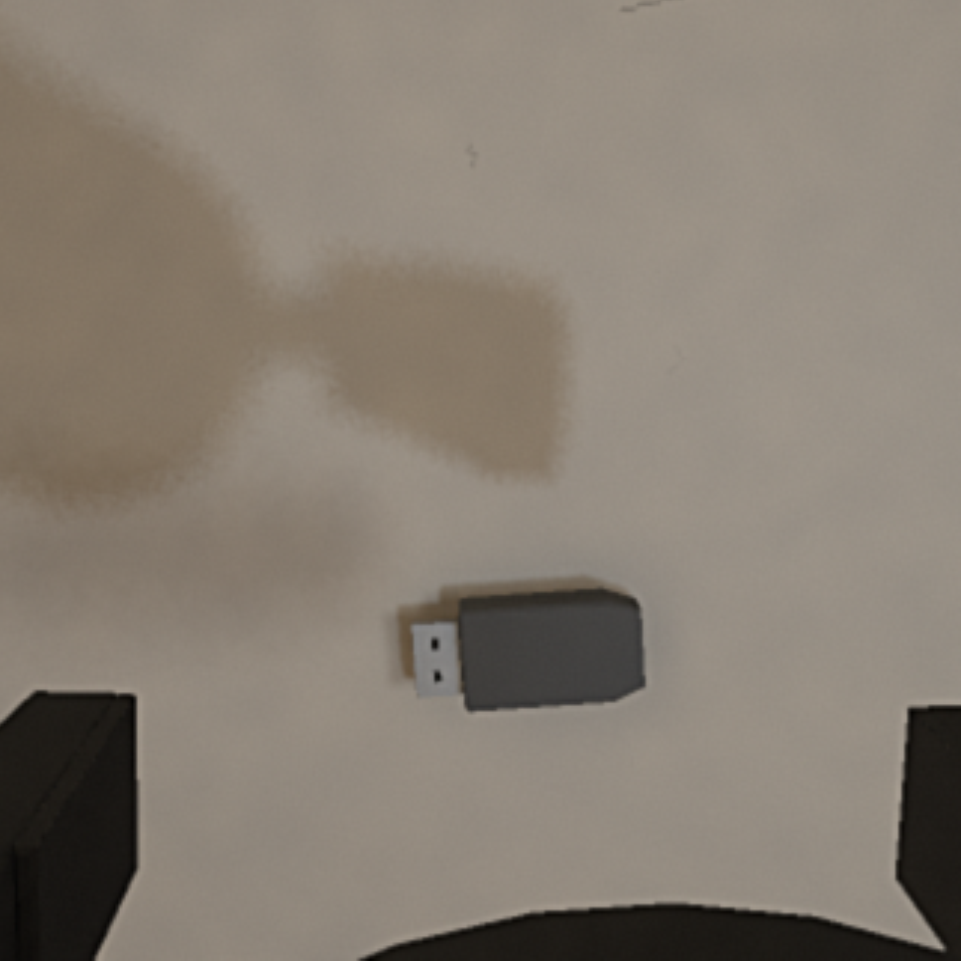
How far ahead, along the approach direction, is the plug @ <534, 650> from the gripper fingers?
About 9.0 centimetres.
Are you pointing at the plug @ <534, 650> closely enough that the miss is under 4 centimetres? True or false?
True.
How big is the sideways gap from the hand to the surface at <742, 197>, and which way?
Around 4.7 centimetres to the right.
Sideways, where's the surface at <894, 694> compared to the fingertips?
Just about 8.0 centimetres to the right.
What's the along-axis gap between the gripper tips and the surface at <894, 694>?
Around 9.9 centimetres to go.
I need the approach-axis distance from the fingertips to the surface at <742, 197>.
Looks like 10.2 centimetres.
